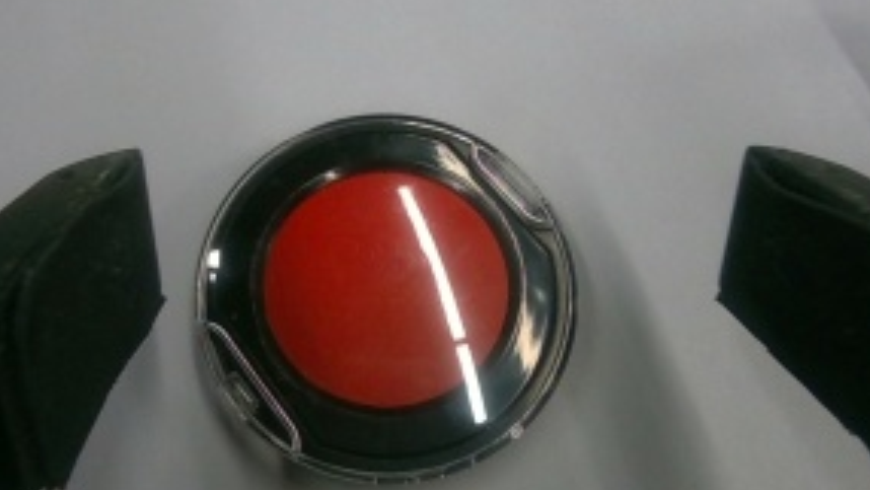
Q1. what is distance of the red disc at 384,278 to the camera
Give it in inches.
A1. I'd say 4.2 in.

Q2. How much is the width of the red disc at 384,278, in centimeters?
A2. roughly 3.9 cm

